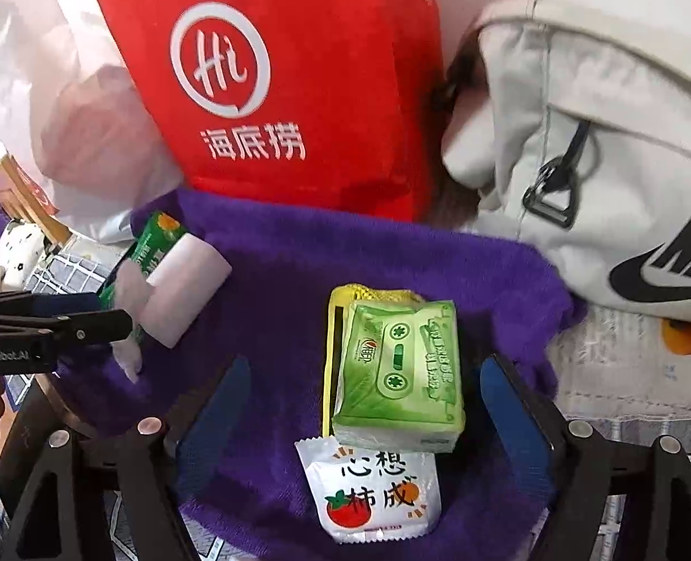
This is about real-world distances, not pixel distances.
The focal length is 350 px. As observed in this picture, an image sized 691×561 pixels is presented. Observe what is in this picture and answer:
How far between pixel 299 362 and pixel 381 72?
17.6 centimetres

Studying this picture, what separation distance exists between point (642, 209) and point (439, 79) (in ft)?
0.541

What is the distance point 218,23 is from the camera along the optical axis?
15.5 centimetres

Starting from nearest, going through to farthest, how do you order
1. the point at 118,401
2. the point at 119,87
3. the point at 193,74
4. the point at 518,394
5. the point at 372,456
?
the point at 518,394 → the point at 372,456 → the point at 193,74 → the point at 118,401 → the point at 119,87

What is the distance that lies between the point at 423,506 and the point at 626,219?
18.0 centimetres

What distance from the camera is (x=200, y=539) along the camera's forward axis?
0.153 m

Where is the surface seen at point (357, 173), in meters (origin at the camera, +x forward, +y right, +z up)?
(0.217, 0.008, 0.069)

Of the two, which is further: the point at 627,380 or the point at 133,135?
the point at 133,135

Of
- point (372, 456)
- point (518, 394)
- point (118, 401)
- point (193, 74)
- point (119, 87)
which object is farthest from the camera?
point (119, 87)

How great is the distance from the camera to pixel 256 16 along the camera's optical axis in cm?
14.6

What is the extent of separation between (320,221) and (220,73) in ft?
0.415

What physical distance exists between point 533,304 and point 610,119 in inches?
4.21

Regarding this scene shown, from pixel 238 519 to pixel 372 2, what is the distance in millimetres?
261

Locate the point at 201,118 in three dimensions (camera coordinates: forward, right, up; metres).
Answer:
(0.226, -0.110, 0.120)

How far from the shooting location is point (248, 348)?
0.228m

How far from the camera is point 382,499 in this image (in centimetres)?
14.3

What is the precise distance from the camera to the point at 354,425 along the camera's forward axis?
0.433 ft

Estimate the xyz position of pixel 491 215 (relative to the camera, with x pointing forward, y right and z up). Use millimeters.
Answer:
(212, 96, 43)

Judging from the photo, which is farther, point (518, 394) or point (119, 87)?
point (119, 87)

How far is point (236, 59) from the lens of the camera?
0.173m

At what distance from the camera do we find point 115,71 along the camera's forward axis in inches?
10.87

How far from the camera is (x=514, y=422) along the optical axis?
8.2 centimetres
